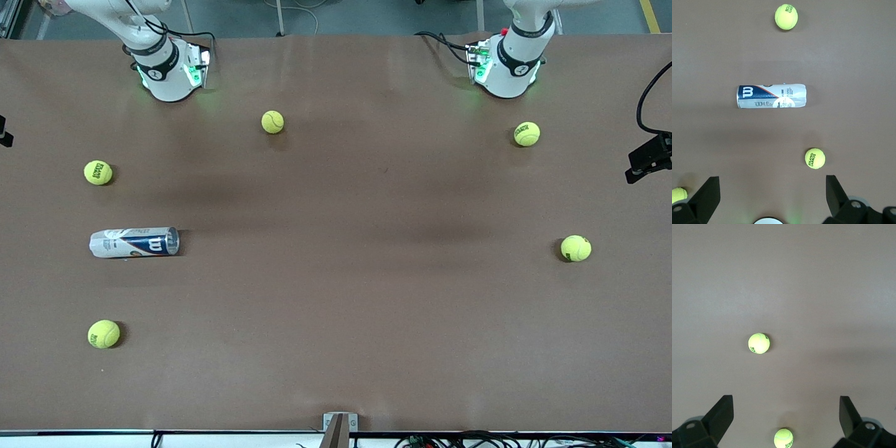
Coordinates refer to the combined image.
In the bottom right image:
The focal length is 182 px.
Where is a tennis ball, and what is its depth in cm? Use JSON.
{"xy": [784, 438], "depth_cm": 62.3}
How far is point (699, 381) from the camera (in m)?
0.648
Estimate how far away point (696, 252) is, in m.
0.586
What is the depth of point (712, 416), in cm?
11.7
